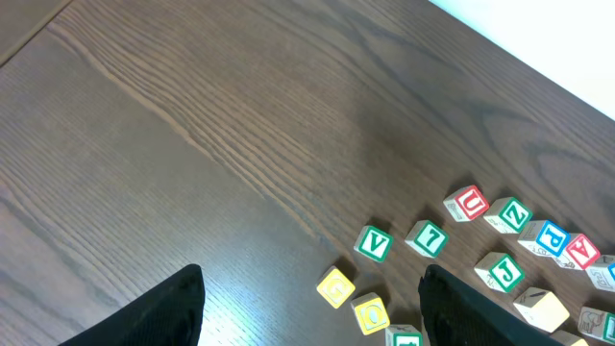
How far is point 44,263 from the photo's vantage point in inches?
13.86

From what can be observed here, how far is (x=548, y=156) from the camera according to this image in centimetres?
38.8

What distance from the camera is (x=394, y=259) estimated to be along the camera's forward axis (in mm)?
361

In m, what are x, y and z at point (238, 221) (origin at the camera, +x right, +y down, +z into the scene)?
(-0.083, 0.056, 0.365)

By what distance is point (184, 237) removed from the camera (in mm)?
361

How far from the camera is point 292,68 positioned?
15.93 inches

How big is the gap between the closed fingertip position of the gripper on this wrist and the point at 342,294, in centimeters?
24.9

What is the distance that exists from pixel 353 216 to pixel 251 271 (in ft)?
0.437

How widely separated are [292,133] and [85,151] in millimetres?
255

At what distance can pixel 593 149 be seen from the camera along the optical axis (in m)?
0.391

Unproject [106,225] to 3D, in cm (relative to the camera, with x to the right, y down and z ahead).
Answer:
(-23.8, 6.1, 36.2)

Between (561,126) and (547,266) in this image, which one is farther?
(561,126)

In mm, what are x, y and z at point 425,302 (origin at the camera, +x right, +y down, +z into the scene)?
(35, 39, 93)

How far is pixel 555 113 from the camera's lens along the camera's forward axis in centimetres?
39.9

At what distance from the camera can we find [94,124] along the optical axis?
38.5 cm

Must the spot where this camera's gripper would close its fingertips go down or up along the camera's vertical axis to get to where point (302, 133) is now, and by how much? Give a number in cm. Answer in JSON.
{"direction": "up", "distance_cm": 8.3}

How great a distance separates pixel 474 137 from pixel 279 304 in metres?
0.311

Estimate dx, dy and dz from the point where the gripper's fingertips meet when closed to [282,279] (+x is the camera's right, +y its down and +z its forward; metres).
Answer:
(-0.029, 0.086, 0.259)

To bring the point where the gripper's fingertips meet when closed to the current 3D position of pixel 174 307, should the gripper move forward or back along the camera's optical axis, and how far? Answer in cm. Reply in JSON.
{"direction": "back", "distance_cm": 1.9}

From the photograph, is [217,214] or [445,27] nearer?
[217,214]

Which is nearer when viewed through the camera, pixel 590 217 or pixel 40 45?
pixel 590 217

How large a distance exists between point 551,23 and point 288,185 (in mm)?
356

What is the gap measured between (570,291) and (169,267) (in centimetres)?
46.2

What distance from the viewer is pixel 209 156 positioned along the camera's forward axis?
0.380m

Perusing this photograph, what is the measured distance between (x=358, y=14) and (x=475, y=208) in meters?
0.290
